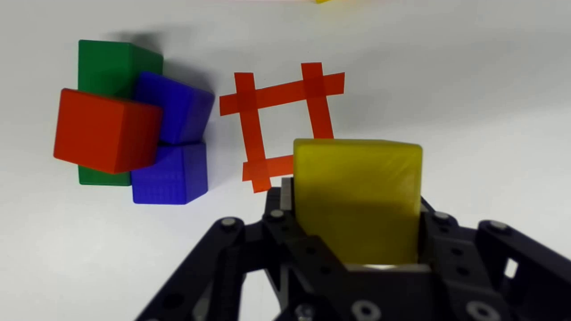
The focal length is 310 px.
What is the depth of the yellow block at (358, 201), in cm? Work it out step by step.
Real size ~ 5.2 cm
Edges: (294, 200), (419, 202)
Size in the image = sqrt((419 - 294)**2 + (202 - 200)**2) = 125 px
Depth = focal length * real size / size in the image = 310 * 5.2 / 125 = 12.9 cm
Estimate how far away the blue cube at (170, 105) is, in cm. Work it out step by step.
Real size ~ 4.9 cm
Edges: (159, 139), (178, 82)
Size in the image = sqrt((178 - 159)**2 + (139 - 82)**2) = 60 px
Depth = focal length * real size / size in the image = 310 * 4.9 / 60 = 25.3 cm
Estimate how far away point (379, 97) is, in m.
0.269
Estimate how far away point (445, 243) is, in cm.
10.0
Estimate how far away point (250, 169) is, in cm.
29.5
